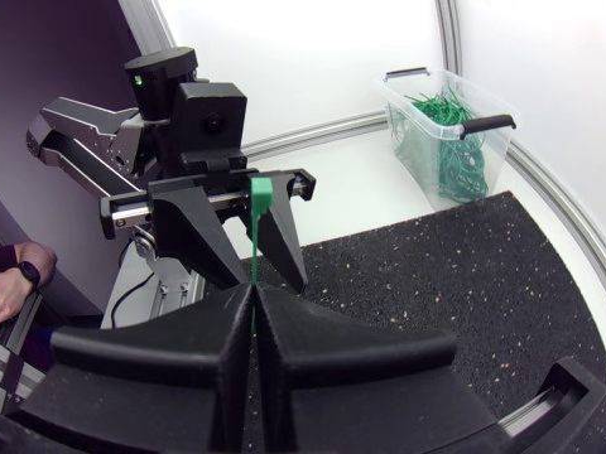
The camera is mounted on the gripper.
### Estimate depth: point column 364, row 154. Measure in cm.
65.1 cm

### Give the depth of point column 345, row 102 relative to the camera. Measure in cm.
70.3 cm

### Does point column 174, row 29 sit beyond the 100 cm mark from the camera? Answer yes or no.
No

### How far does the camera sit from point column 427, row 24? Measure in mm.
565 mm

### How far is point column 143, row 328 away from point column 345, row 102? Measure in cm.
75.6 cm

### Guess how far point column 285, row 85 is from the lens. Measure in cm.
65.5 cm

